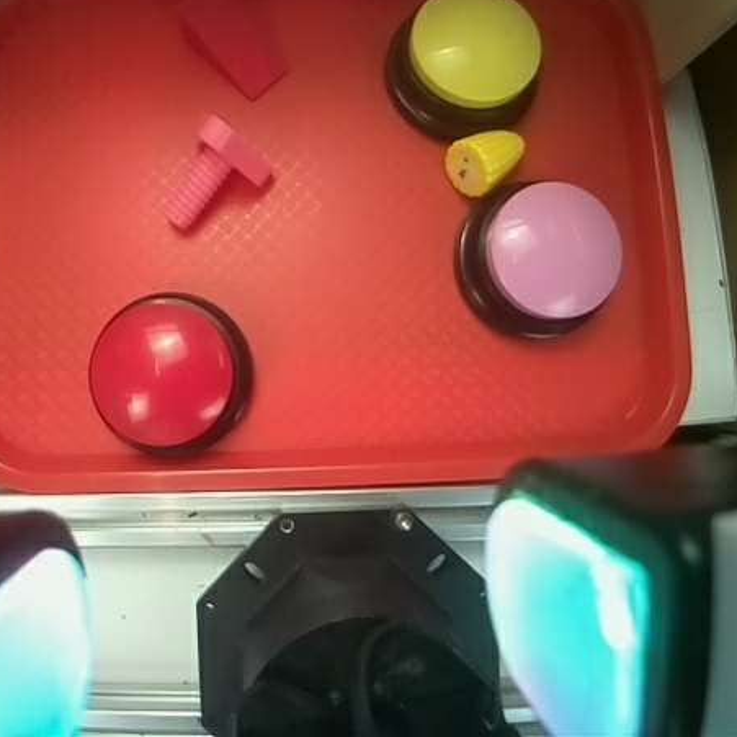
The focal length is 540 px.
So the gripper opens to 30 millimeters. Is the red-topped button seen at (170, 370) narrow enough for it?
No
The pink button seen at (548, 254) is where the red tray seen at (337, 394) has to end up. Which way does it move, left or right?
right
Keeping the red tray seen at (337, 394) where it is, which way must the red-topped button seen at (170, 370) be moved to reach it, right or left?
right
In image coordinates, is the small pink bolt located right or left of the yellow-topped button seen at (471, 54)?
left
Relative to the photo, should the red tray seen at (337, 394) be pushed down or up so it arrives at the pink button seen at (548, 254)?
up
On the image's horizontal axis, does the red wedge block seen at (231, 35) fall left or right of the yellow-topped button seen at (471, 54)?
left
